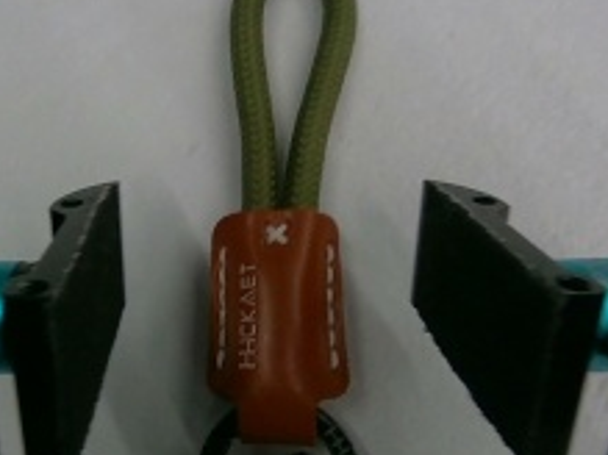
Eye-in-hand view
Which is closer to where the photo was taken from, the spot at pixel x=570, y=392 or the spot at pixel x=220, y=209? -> spot at pixel x=570, y=392
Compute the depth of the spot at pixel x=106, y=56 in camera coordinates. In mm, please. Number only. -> 130
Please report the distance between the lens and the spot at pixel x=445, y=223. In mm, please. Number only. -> 90
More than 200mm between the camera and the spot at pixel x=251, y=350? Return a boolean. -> False
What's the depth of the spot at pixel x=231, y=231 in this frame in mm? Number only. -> 108
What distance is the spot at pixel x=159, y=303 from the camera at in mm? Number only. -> 116
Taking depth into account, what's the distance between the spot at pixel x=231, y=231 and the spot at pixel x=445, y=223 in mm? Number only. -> 37
